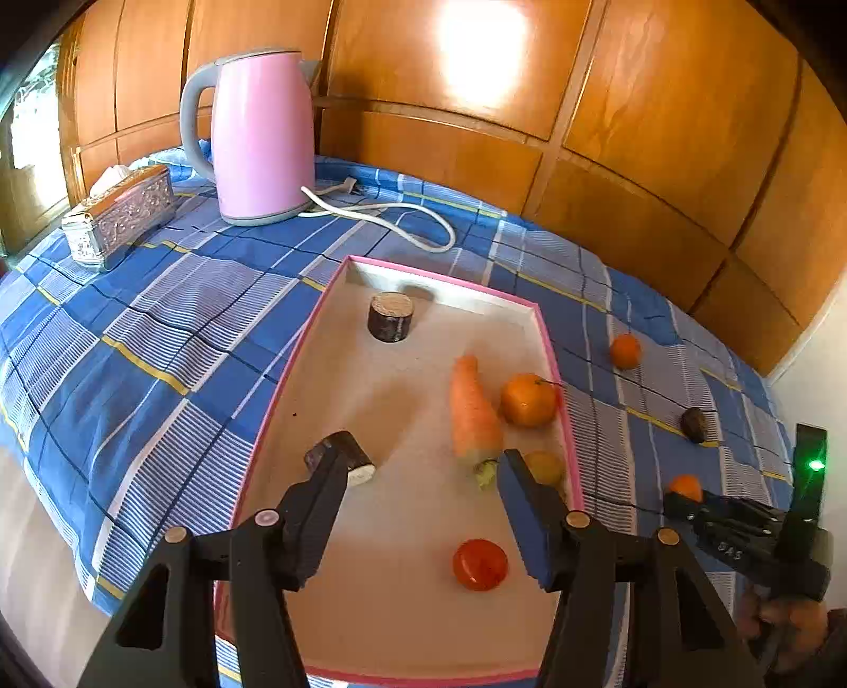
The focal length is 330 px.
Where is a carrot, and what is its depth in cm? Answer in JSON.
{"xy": [474, 408], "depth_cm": 20.6}
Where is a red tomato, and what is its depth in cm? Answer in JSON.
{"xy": [480, 564], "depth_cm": 14.4}
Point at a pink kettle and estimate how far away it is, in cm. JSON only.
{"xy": [262, 135], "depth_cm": 27.8}
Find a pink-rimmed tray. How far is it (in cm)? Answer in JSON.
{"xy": [503, 331], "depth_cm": 29.9}
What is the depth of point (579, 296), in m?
0.384
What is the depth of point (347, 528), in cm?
16.2
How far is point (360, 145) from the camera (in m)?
0.443
